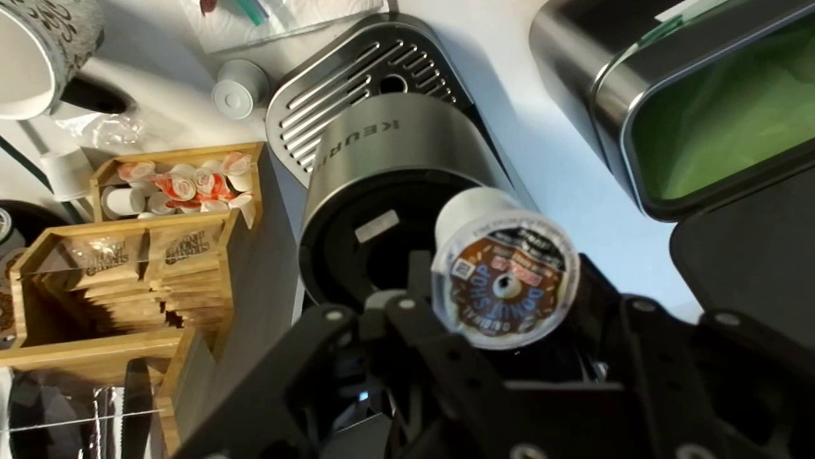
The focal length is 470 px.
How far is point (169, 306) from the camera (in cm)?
40.8
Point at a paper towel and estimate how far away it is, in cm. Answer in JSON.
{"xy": [225, 29], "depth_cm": 43.7}
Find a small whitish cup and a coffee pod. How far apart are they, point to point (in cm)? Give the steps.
Small whitish cup: at (123, 199), depth ≈ 47.9 cm
Coffee pod: at (505, 269), depth ≈ 14.8 cm
Difference in the image plane ≈ 32.7 cm
Depth difference = 47.9 - 14.8 = 33.1 cm
Total distance = √(difference in the image plane² + depth difference²) = √(32.7² + 33.1²) = 46.5 cm
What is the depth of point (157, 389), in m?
0.302
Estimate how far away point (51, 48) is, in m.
0.334
